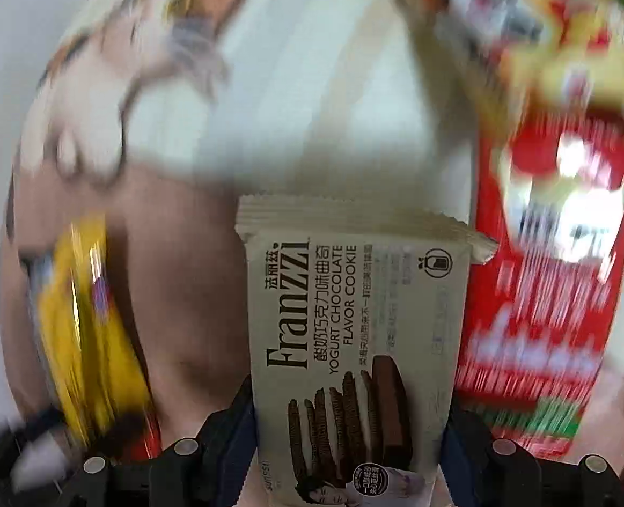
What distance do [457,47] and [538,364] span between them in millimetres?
102

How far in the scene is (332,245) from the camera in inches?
3.16

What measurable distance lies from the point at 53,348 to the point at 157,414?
70mm

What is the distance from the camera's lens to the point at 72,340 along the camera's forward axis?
136mm

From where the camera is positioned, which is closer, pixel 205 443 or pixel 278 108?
pixel 205 443

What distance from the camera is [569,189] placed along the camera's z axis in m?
0.077

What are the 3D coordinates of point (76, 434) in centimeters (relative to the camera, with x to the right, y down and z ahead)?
(-13.6, 9.3, 13.2)

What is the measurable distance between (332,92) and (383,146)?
0.088 ft

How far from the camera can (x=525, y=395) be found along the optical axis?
8.4 cm

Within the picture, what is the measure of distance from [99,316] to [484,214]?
17.1cm

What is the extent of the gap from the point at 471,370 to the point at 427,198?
0.183 ft

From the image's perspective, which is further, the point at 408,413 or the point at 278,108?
the point at 278,108

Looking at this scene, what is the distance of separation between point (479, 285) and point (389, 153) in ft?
0.163

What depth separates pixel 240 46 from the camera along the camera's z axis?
0.118m

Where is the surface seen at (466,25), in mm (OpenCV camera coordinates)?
(42, -68, 73)

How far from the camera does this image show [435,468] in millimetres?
75

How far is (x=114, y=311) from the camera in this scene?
14.5 cm

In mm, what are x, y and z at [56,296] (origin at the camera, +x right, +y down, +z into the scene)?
(-136, 17, 138)

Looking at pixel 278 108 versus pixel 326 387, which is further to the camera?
pixel 278 108

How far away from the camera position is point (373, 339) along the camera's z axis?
7.9cm

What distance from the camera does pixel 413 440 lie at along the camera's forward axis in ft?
0.249
